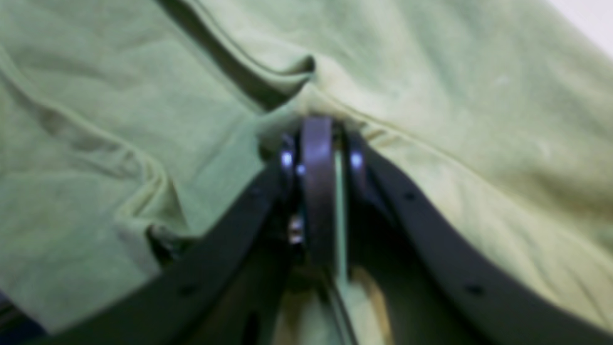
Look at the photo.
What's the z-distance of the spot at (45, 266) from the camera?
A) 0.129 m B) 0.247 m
A)
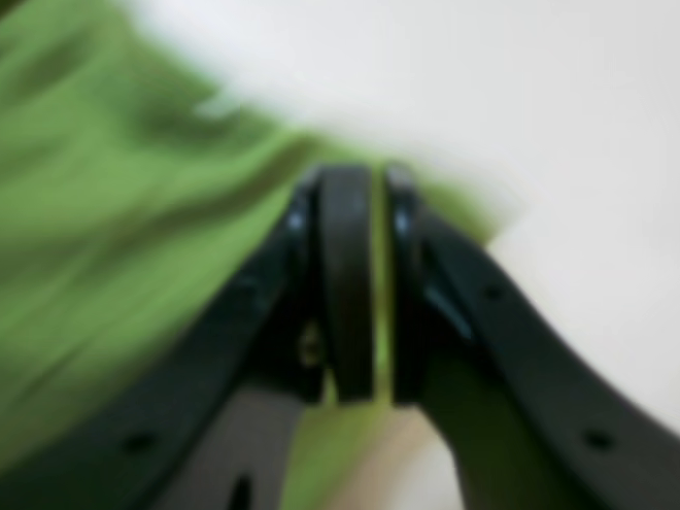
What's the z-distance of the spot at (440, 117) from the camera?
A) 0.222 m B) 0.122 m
A)
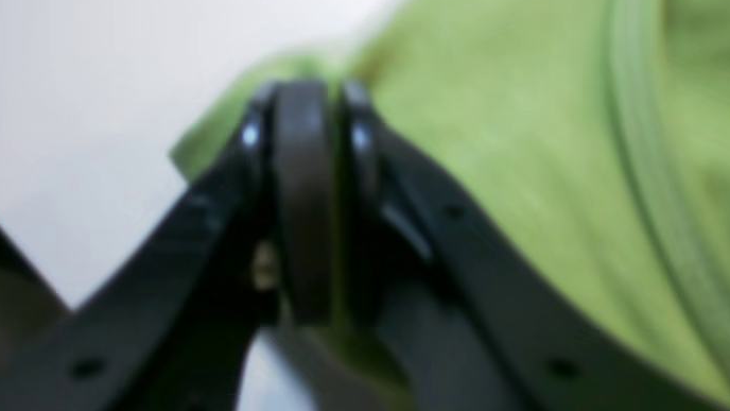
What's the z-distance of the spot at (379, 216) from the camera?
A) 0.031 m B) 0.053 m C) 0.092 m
C)
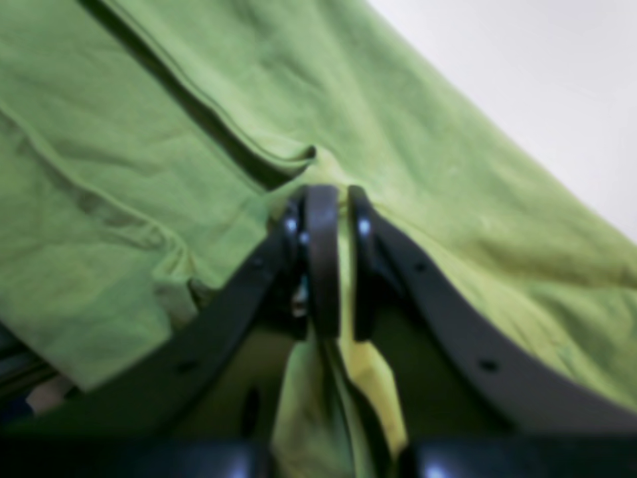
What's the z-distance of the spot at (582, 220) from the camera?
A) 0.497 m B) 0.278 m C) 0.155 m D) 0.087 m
C)
